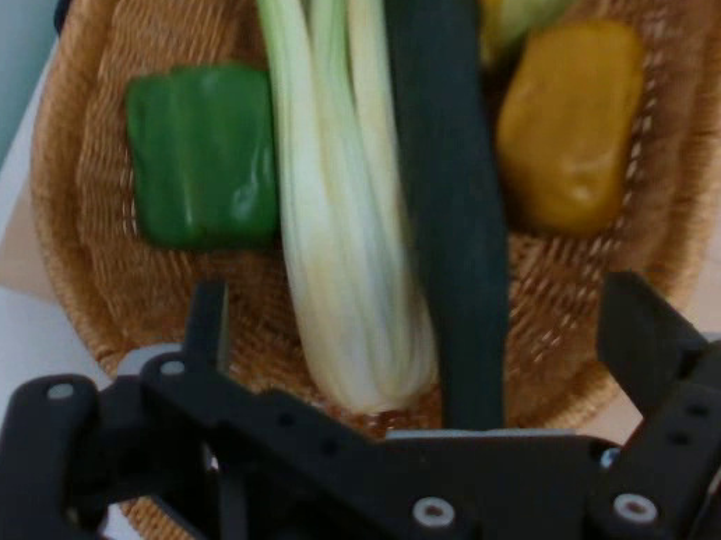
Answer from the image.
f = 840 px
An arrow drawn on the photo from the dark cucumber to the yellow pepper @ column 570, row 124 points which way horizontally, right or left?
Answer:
right
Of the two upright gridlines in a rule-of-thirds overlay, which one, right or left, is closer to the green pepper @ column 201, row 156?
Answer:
left
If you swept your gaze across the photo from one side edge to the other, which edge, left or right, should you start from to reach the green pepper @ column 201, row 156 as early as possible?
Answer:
left
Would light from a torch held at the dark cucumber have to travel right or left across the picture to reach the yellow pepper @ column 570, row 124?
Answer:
right
